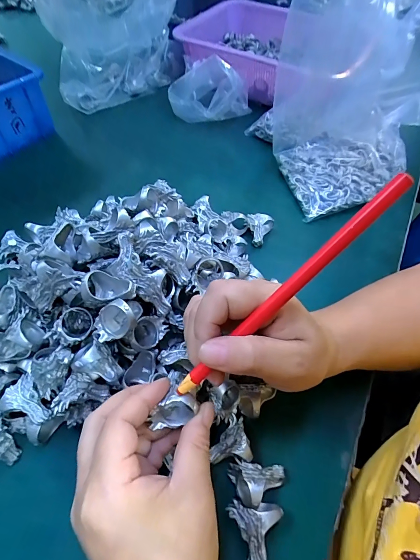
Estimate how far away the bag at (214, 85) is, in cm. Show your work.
Opposite edges: (167, 91), (247, 91)
True size across the line of sight ≈ 12.3 cm
Size in pixels = 247 - 167 = 80 px
Focal length ≈ 310 px
Distance from the camera = focal length × true size / size in pixels = 310 × 12.3 / 80 = 47.7 cm
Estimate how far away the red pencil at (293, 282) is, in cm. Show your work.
Opposite edges: (179, 394), (409, 176)
True size across the line of sight ≈ 17.4 cm
Size in pixels = √((409 - 179)² + (394 - 176)²) = 317 px
Distance from the camera = focal length × true size / size in pixels = 310 × 17.4 / 317 = 17.0 cm
